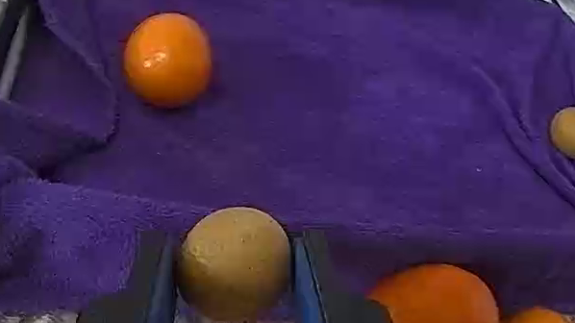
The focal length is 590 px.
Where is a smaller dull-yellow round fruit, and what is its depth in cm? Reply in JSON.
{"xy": [233, 261], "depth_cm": 11.0}
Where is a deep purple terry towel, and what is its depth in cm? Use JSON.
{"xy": [383, 96], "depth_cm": 26.2}
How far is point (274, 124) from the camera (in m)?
0.23
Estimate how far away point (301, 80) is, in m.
0.25
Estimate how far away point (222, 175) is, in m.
0.20
